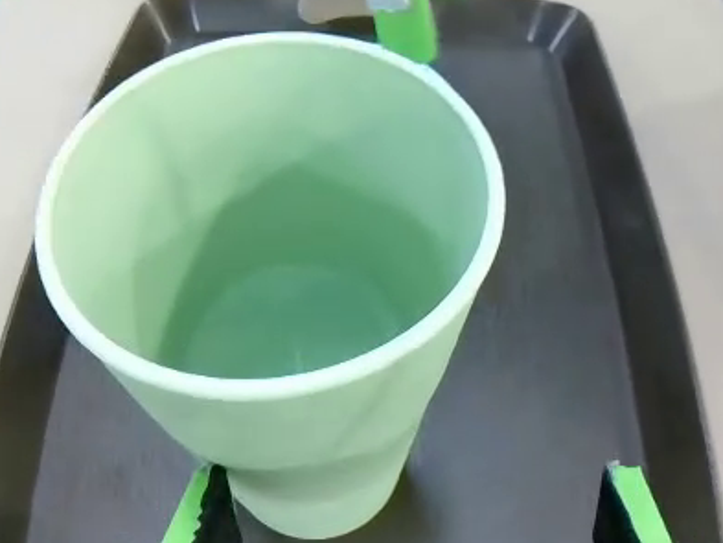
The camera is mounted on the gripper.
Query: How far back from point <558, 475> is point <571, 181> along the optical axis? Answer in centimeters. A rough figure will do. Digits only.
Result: 8
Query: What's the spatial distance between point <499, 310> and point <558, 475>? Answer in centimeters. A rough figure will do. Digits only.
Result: 8
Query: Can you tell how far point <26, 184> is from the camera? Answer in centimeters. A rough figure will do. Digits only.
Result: 34
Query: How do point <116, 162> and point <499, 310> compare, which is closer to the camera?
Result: point <116, 162>
